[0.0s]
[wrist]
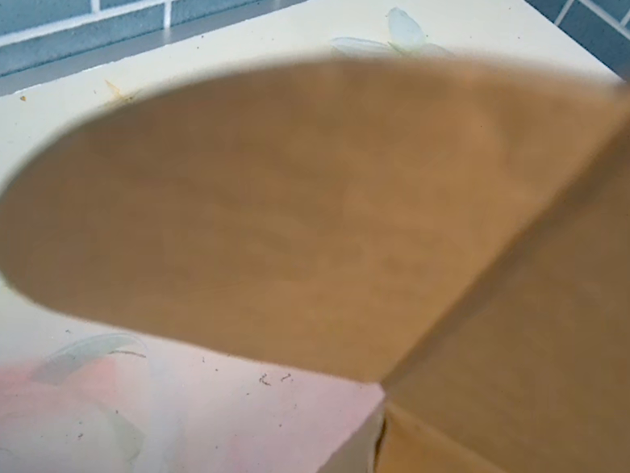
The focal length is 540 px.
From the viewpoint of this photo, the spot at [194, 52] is 43.4 cm away.
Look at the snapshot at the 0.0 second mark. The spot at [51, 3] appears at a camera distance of 38.6 cm.
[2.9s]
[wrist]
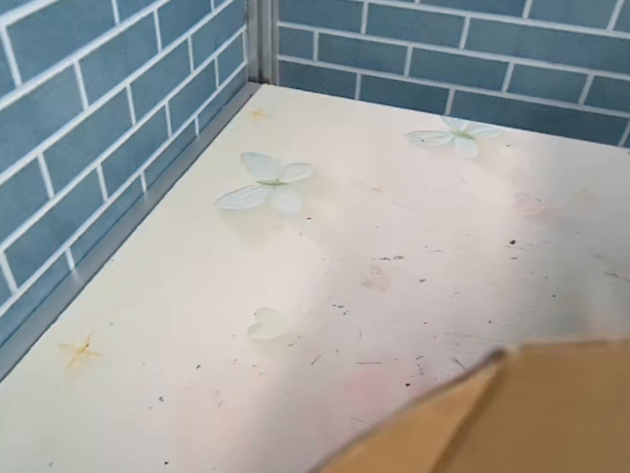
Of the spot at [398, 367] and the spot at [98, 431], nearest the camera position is the spot at [98, 431].
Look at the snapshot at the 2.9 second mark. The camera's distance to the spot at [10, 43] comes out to 36.7 cm.
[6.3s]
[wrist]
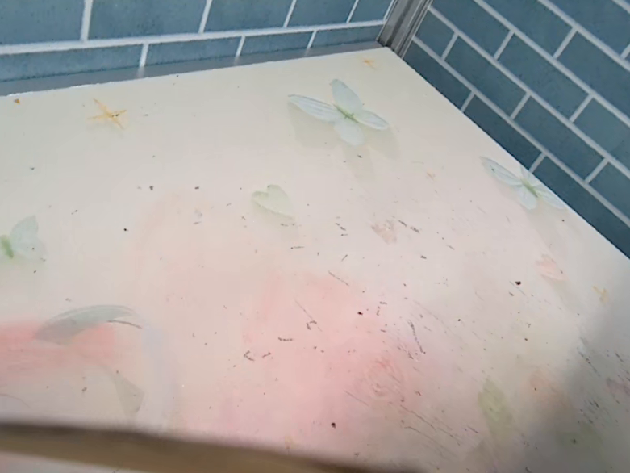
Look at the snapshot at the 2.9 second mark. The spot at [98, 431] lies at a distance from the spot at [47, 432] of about 3.2 cm.
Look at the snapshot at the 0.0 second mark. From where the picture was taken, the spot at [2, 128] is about 34.2 cm away.
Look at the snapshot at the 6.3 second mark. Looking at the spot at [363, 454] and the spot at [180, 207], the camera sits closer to the spot at [363, 454].
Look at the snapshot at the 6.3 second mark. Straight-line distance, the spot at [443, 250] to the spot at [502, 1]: 40.0 cm.
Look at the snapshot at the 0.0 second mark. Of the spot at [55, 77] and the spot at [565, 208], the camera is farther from the spot at [55, 77].
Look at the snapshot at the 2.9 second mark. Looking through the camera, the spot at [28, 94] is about 38.9 cm away.
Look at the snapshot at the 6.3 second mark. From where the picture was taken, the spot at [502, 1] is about 74.1 cm away.
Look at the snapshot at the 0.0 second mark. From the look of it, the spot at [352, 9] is 53.0 cm from the camera.
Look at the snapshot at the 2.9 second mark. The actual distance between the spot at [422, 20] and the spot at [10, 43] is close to 49.7 cm.
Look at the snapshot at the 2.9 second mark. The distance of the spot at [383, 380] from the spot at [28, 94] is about 31.1 cm.
